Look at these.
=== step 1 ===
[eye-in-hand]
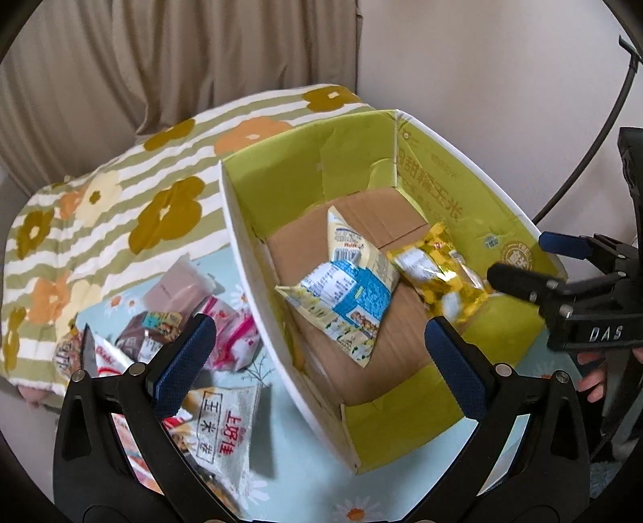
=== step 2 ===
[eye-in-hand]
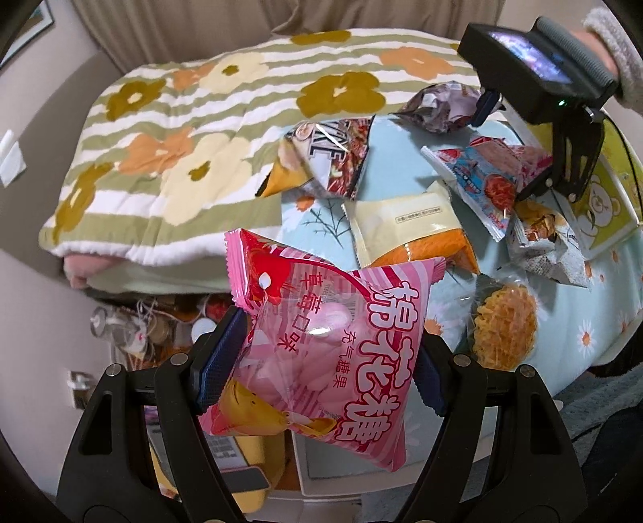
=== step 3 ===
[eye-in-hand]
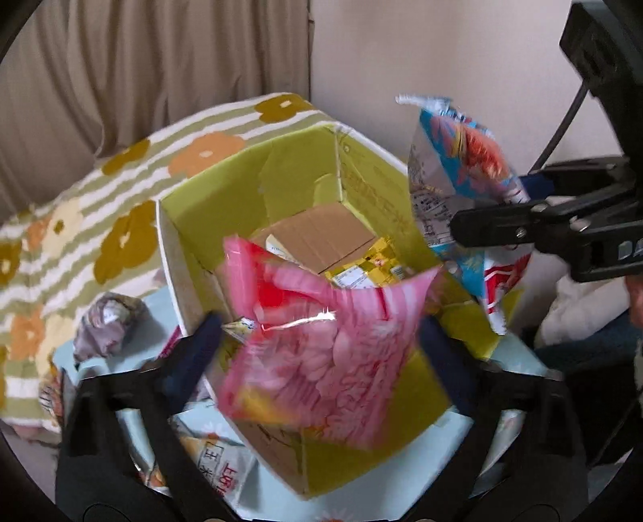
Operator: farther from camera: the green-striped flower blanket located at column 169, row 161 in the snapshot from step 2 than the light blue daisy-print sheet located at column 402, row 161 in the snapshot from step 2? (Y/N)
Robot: Y
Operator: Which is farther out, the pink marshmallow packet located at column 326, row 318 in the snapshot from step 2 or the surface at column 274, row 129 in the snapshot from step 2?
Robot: the surface at column 274, row 129 in the snapshot from step 2
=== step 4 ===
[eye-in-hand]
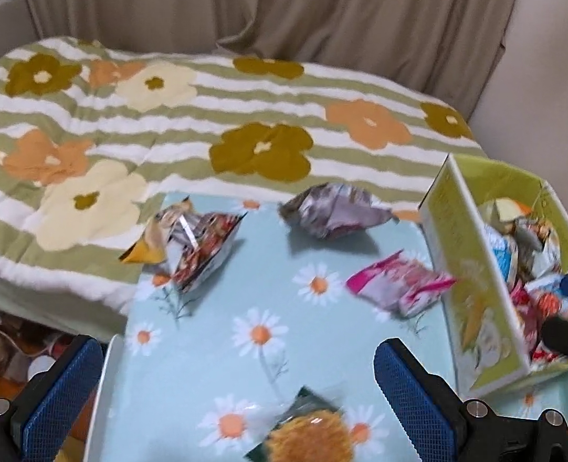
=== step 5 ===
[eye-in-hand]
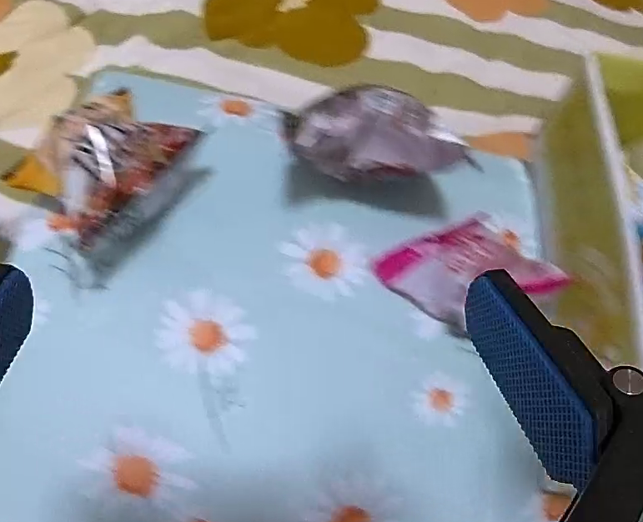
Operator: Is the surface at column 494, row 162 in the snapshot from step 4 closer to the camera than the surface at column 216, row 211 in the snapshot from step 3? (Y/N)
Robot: N
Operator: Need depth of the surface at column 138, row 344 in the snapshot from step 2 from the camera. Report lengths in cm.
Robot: 79.7 centimetres
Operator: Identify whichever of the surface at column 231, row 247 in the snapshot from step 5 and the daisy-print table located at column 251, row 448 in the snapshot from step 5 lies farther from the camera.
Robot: the surface at column 231, row 247 in the snapshot from step 5
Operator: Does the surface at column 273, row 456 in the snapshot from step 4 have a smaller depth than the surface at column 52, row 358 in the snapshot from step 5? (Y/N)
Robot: Y
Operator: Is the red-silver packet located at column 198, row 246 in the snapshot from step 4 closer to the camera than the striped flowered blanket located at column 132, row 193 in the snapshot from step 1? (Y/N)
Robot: Y
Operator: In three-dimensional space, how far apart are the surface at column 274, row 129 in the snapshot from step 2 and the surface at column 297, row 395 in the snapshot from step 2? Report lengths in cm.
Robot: 61.4 centimetres
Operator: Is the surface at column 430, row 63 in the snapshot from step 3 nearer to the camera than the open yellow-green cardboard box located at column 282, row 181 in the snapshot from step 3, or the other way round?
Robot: the open yellow-green cardboard box located at column 282, row 181 in the snapshot from step 3
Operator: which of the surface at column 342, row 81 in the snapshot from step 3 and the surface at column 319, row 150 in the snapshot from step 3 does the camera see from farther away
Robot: the surface at column 342, row 81 in the snapshot from step 3
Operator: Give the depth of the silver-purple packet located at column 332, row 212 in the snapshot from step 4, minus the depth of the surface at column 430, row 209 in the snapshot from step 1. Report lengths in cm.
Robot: 6.4 centimetres
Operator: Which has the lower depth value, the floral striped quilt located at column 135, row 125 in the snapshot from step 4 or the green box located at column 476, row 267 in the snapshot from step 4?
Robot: the green box
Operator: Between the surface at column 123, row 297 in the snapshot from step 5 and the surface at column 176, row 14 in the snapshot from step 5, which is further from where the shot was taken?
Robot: the surface at column 176, row 14 in the snapshot from step 5
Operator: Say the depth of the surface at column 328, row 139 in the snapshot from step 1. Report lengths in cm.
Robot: 30.7 centimetres
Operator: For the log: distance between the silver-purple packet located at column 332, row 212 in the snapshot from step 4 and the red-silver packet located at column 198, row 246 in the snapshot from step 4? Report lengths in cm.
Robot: 16.5 centimetres
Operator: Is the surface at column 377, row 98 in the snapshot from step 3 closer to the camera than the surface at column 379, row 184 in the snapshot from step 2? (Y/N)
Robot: N
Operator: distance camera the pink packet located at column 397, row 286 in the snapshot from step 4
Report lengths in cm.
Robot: 37.1 centimetres
